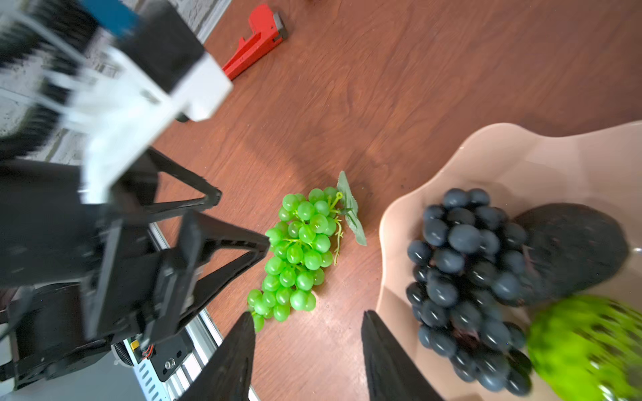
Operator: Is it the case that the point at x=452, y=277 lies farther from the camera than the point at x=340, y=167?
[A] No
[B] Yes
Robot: [A] No
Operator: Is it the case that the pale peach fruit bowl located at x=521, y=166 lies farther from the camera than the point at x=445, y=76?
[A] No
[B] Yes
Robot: [A] No
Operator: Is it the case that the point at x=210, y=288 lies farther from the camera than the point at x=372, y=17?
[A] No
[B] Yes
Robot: [A] No
